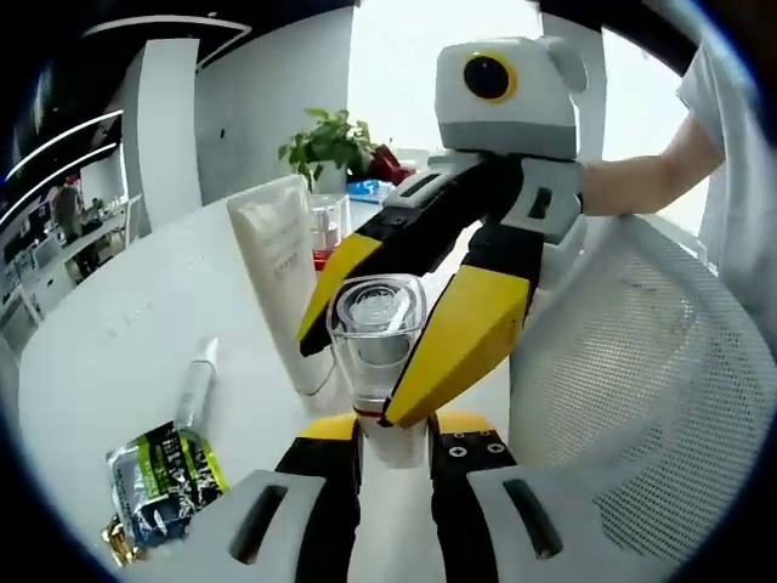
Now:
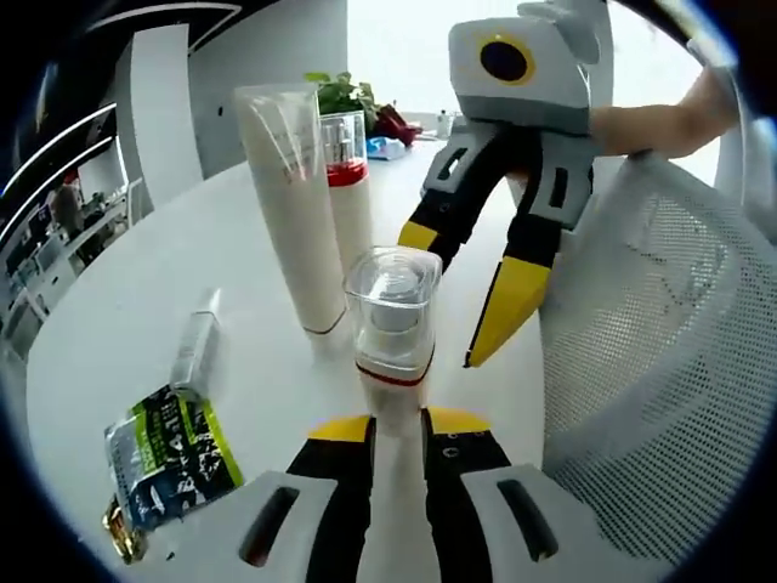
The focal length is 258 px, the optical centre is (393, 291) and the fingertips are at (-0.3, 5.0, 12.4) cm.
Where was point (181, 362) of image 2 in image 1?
[182, 407]
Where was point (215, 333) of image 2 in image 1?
[214, 382]
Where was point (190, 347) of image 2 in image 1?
[189, 394]
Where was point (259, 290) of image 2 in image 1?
[253, 343]
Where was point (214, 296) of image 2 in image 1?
[211, 346]
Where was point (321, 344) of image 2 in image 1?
[311, 403]
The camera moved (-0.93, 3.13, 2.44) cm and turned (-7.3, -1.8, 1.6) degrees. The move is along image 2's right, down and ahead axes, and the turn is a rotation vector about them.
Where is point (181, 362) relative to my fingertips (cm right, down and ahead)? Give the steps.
Match in image 1: (182, 407)
Lens distortion: too large to triangulate
Depth ≈ 15.0 cm
Right of the camera ≈ -17.2 cm
Down from the camera ≈ 5.7 cm
Offset = (right, down, depth) - fingertips = (-17.2, 5.7, 15.0) - (-0.3, 5.0, 12.4) = (-16.9, 0.7, 2.6) cm
Would the fingertips close on that exact spot? no
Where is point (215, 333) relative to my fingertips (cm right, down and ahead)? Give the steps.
Match in image 1: (214, 382)
Lens distortion: too large to triangulate
Depth ≈ 20.2 cm
Right of the camera ≈ -17.1 cm
Down from the camera ≈ 4.0 cm
Offset = (right, down, depth) - fingertips = (-17.1, 4.0, 20.2) - (-0.3, 5.0, 12.4) = (-16.8, -1.0, 7.8) cm
Would the fingertips close on that exact spot? no
